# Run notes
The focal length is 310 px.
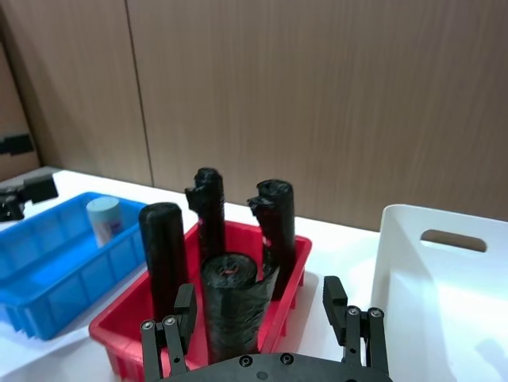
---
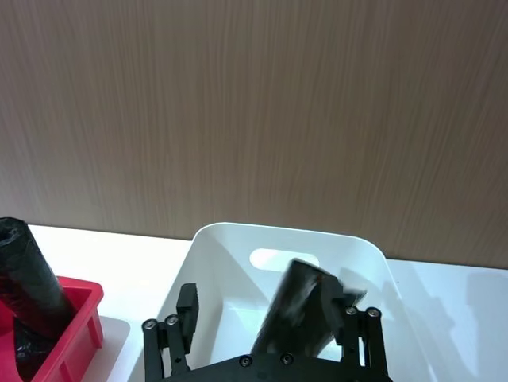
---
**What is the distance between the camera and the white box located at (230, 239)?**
351 millimeters from the camera.

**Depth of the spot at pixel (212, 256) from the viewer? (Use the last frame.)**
Maybe 353 millimeters.

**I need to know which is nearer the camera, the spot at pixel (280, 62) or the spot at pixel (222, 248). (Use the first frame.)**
The spot at pixel (222, 248) sits closer.

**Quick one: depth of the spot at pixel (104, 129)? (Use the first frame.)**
About 748 millimeters.

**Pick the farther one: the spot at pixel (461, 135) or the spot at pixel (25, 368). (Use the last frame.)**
The spot at pixel (461, 135) lies farther out.

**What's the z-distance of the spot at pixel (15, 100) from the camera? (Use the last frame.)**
It's roughly 418 millimeters from the lens.

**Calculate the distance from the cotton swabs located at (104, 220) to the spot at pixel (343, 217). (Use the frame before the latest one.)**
Just about 426 millimeters.

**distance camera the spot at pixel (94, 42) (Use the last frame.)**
The depth is 375 millimeters.

